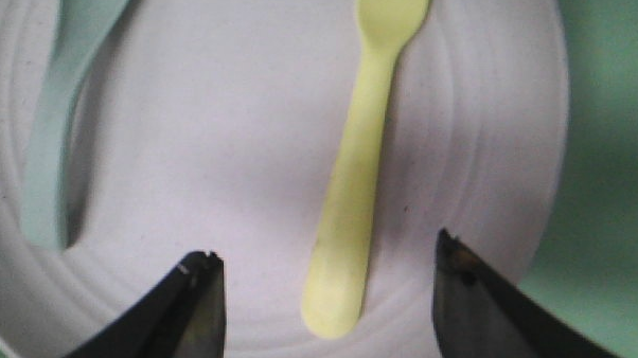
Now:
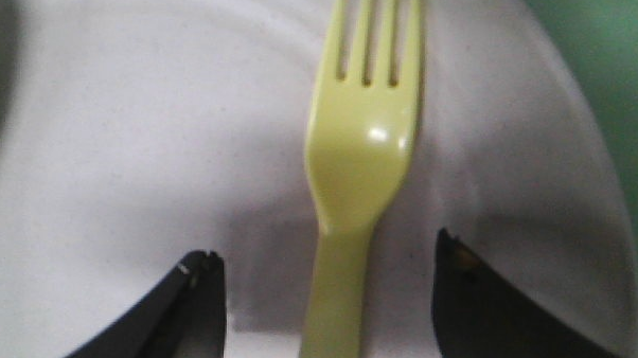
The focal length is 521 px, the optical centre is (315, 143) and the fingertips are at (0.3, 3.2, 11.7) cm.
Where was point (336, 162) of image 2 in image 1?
[376, 9]
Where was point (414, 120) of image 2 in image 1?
out of view
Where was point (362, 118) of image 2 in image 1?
out of view
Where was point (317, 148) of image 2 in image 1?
out of view
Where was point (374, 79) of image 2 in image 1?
out of view
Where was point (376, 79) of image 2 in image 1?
out of view
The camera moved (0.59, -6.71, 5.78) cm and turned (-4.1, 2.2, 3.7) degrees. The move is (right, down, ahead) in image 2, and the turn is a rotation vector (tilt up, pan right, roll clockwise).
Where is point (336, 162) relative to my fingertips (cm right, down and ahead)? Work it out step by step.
In image 1: (376, 9)
Lens distortion: small
Without the rotation = (376, 9) rotated by (4.1, -2.2, -3.7) degrees = (347, -34)
Disparity in y = -34 − 162 = -196 px
Pixels from centre = -34 − 143 = -177 px
Depth = (focal length × move down − pixels from centre × move ahead) / disparity = (521 × (-6.71) − (-177) × 5.78) / (-196) = (-3495.91 − (-1023.06)) / (-196) = -2472.85 / (-196) = 12.6 cm
Right of the camera = (x − centre x) × depth / focal length = (336 − 315) × 12.6 / 521 = 0.5 cm
Down from the camera = (y − centre y) × depth / focal length = (162 − 143) × 12.6 / 521 = 0.5 cm
Offset = (right, down, depth) − fingertips = (0.5, 0.5, 12.6) − (0.3, 3.2, 11.7) = (0.2, -2.7, 0.9) cm
Is that point where the fingertips would close? no
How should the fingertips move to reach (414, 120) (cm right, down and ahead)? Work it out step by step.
In image 1: out of view, so can't triangulate
Depth ≈ 12.1 cm
Right of the camera = (x − centre x) × depth / focal length = (414 − 315) × 12.1 / 521 = 2.3 cm
Down from the camera = (y − centre y) × depth / focal length = (120 − 143) × 12.1 / 521 = -0.5 cm
Offset = (right, down, depth) − fingertips = (2.3, -0.5, 12.1) − (0.3, 3.2, 11.7) = (2.0, -3.7, 0.4) cm
Is that point where the fingertips would close? no
